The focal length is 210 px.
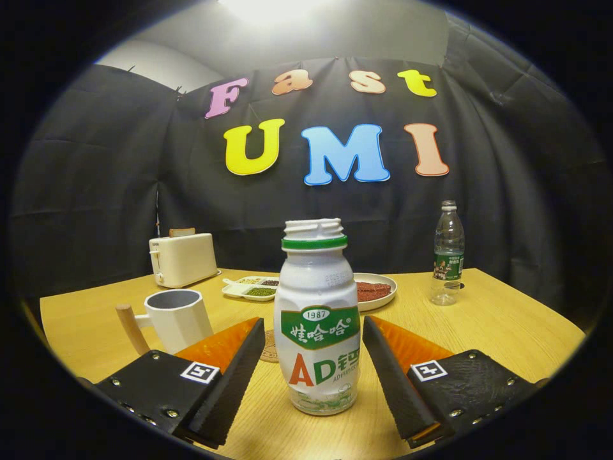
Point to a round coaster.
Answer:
(269,346)

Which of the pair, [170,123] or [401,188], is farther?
[170,123]

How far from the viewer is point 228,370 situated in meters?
0.071

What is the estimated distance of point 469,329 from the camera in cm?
21.5

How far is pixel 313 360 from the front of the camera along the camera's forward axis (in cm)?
9.9

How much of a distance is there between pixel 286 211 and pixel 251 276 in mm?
355

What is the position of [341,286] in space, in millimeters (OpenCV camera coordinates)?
(19, 35, 109)

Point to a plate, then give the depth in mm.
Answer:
(388, 298), 347 mm

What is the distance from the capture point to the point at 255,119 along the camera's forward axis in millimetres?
859

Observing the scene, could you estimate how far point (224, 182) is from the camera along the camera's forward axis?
87.9 centimetres

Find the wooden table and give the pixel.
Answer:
(496, 326)

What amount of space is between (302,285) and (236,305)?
1.145 ft

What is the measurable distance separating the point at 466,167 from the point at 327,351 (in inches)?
36.53

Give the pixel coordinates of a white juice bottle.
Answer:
(316, 319)

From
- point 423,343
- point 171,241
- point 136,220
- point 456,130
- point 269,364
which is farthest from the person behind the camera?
point 136,220

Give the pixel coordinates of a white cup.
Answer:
[177,317]

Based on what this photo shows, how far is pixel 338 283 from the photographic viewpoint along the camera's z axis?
108 millimetres

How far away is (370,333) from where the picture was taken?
0.403 feet

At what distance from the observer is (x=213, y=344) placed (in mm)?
95

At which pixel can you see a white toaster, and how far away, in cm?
[182,259], 51.5 cm

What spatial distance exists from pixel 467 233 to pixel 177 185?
1.390 metres

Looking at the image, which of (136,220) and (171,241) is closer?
(171,241)

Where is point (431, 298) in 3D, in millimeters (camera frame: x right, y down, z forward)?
(251, 156, 344)
